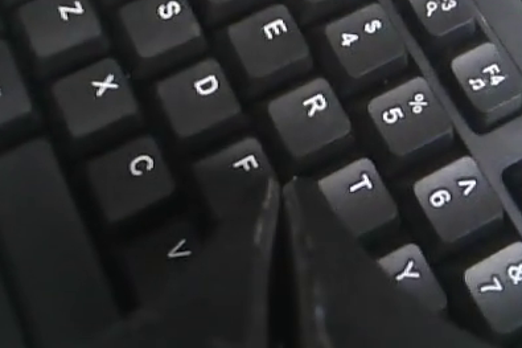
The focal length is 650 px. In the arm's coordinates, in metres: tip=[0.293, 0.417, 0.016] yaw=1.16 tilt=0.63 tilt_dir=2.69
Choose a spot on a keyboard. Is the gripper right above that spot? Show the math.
Keyboard: pixel (168, 12)
Where the gripper would land: (277, 262)
Error right in the picture ~ -0.024 m
Error up in the picture ~ 0.052 m
Picture right, in the arm's axes = (cos(yaw), sin(yaw)) = (cos(1.16), sin(1.16)) = (0.399, 0.917)
Picture up, in the arm's axes = (-sin(yaw), cos(yaw)) = (-0.917, 0.399)
Move = error right * picture right + error up * picture up = -0.024 * (0.399, 0.917) + 0.052 * (-0.917, 0.399) = (-0.057, -0.001) m
Goal = tip + move = (0.293, 0.417) + (-0.057, -0.001) = (0.236, 0.416) m
Length of the move = sqrt((-0.057)**2 + (-0.001)**2) = 0.057 m
Lined up (within 0.02 m)? 0.057 >= 0.02, so no
